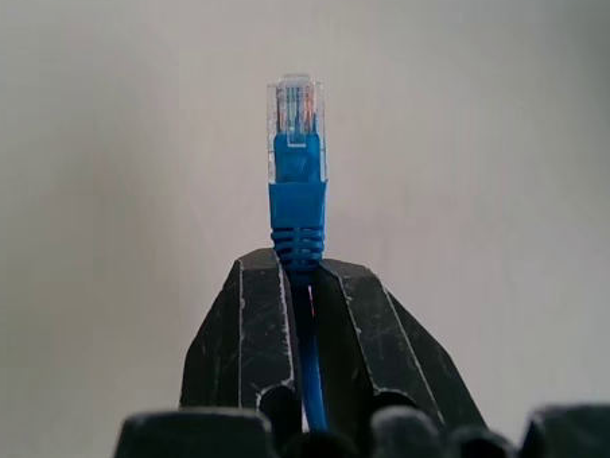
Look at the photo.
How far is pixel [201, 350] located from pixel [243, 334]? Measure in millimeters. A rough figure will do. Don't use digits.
Seven millimetres.

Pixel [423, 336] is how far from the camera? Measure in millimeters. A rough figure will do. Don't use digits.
Seventy-three millimetres.

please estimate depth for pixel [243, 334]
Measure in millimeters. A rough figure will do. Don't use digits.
Sixty-eight millimetres.

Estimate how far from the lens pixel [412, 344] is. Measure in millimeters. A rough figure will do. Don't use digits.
Seventy millimetres.

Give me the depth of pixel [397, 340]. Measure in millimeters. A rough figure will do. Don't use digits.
Seventy millimetres.

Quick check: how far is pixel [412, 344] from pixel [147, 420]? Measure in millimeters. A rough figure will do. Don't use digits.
Thirty-five millimetres.

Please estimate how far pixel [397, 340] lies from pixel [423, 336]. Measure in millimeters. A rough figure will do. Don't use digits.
Five millimetres.

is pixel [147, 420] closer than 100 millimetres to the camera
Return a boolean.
True

